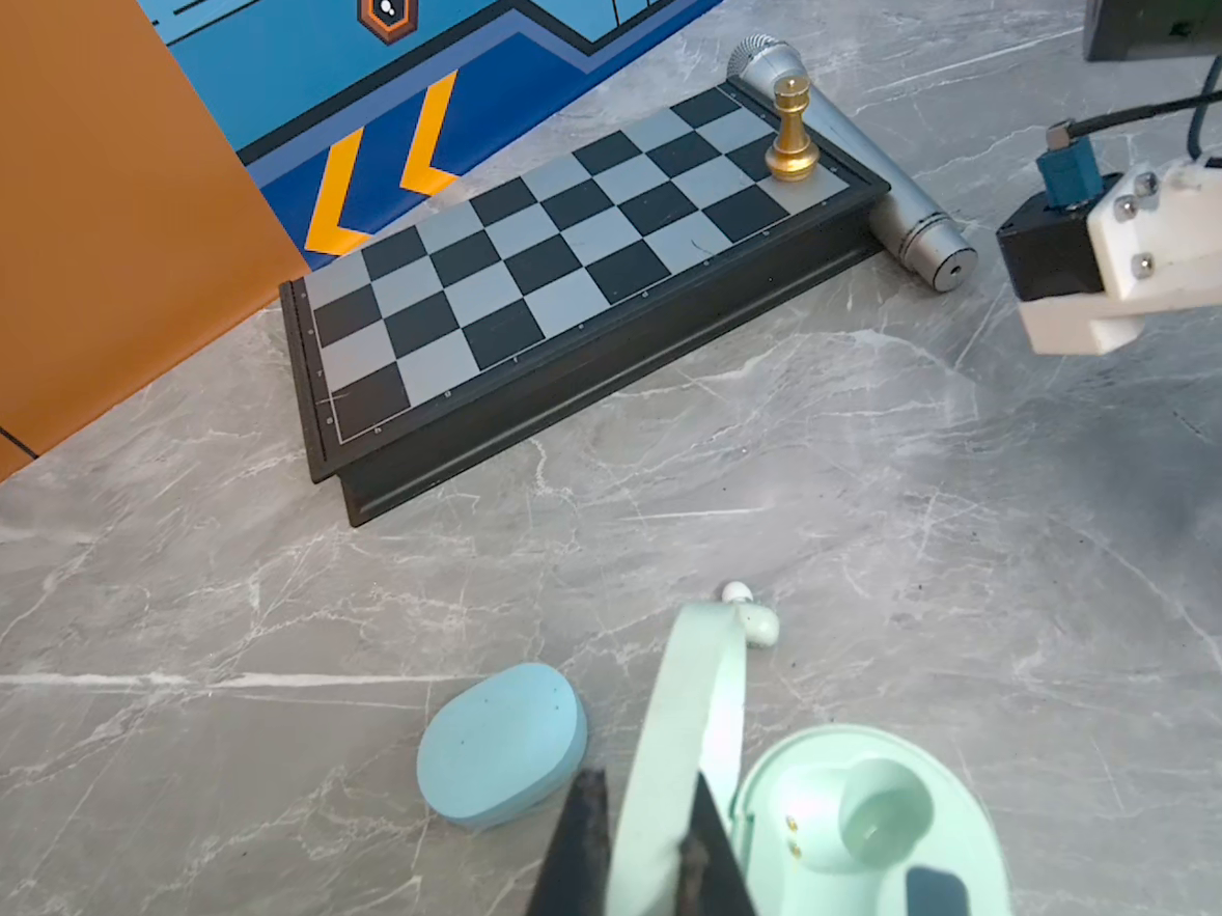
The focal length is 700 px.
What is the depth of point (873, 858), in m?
0.11
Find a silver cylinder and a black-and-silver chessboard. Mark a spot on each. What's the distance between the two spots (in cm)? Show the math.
Silver cylinder: at (916, 230), depth ≈ 35.4 cm
Black-and-silver chessboard: at (460, 334), depth ≈ 35.9 cm
Difference across the image ≈ 23.8 cm
Depth difference = 35.9 - 35.4 = 0.5 cm
Distance = sqrt(difference across the image^2 + depth difference^2) = sqrt(23.8^2 + 0.5^2) = 23.8 cm
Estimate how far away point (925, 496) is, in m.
0.29
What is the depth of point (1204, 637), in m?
0.24
